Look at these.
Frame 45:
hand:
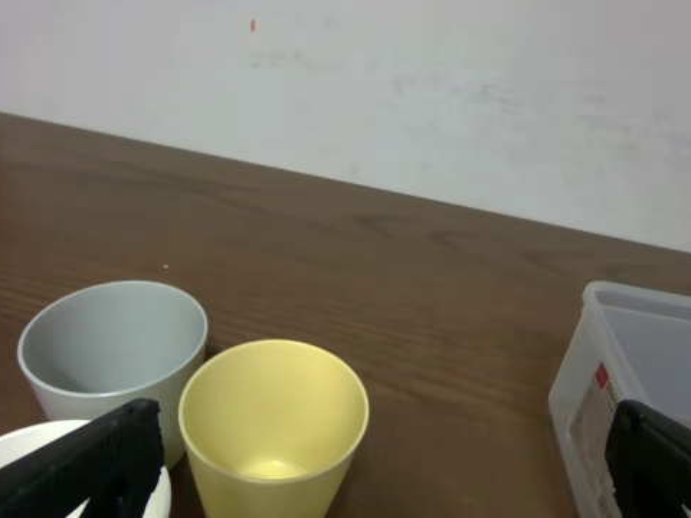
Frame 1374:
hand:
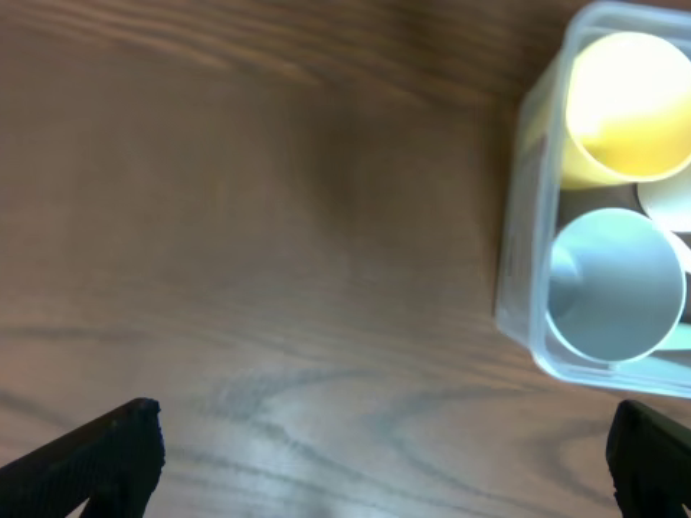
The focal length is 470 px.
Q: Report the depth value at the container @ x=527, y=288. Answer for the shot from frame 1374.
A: ~22.2 cm
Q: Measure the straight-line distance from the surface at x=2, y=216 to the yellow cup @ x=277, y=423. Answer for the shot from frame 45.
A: ~35.1 cm
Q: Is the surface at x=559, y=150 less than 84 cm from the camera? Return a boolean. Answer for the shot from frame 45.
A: true
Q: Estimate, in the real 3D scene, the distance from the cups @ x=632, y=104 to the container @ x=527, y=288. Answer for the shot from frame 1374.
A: ~12.7 cm
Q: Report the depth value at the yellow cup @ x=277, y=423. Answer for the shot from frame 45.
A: ~24.7 cm
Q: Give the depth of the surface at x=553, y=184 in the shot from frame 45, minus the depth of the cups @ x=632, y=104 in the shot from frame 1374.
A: 31.9 cm
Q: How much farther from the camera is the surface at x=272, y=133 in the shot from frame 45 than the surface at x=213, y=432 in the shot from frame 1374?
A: 28.8 cm
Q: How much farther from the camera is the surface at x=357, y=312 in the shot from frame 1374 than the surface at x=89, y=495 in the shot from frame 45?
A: 22.8 cm
